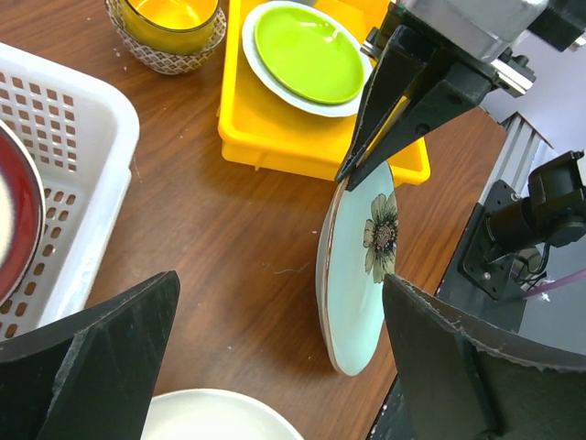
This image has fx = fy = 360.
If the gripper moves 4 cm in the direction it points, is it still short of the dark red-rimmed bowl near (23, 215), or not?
Yes.
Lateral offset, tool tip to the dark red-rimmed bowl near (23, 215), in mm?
174 mm to the left or so.
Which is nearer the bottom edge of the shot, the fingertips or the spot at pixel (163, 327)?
The spot at pixel (163, 327) is closer to the bottom edge than the fingertips.
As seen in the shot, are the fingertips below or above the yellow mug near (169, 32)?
In the shot, the fingertips are below the yellow mug near (169, 32).
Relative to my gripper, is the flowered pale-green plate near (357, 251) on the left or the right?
Right.
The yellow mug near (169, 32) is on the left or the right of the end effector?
From what I can see, left.
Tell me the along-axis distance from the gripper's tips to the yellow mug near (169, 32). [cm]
Roughly 25.6 cm ahead of the tips.
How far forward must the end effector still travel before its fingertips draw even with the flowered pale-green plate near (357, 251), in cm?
About 10.1 cm, forward only.
